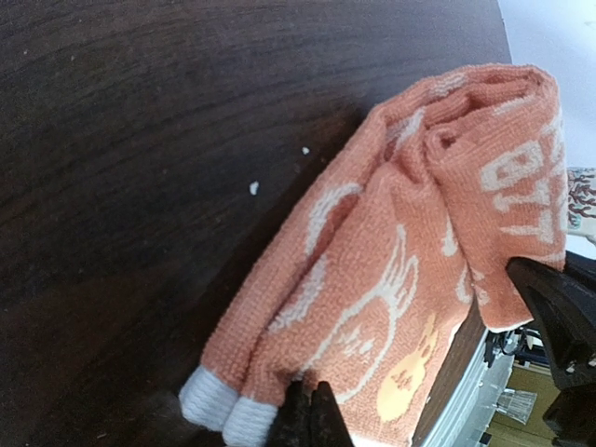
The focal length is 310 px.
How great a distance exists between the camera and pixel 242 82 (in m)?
0.074

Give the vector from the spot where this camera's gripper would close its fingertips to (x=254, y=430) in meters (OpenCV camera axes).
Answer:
(-0.014, -0.005, -0.028)

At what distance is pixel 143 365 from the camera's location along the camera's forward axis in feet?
0.212

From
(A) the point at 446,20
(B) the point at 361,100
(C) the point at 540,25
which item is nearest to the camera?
(B) the point at 361,100

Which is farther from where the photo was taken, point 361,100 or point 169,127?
point 361,100

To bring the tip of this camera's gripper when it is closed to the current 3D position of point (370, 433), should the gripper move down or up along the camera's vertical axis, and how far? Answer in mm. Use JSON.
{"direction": "down", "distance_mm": 35}

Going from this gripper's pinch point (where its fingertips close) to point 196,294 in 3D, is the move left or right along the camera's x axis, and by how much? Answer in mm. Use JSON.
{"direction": "left", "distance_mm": 28}

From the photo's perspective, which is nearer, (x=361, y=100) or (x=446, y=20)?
(x=361, y=100)

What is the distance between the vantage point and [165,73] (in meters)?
0.060

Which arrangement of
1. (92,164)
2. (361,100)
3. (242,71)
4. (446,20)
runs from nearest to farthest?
1. (92,164)
2. (242,71)
3. (361,100)
4. (446,20)

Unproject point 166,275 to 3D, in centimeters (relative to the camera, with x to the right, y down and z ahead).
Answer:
(-3.2, 1.0, 6.8)

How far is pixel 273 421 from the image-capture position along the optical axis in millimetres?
67

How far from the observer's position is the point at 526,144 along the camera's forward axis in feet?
0.264

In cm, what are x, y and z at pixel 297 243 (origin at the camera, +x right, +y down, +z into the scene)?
(-0.2, 0.3, 8.3)

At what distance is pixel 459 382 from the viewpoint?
10.54 inches

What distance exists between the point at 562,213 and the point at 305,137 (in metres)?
0.103

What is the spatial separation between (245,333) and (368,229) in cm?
4.3

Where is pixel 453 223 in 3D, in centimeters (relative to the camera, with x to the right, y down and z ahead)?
(5.9, -0.4, 11.6)

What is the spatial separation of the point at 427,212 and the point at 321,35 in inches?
2.80

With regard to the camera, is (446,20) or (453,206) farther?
(446,20)

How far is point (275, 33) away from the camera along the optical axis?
7.9 cm

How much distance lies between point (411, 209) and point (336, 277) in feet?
0.123

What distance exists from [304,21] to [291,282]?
0.081m

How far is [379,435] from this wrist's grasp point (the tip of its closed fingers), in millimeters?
60

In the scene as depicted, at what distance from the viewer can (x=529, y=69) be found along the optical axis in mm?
80

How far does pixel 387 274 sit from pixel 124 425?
88 mm

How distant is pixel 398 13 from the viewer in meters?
0.121
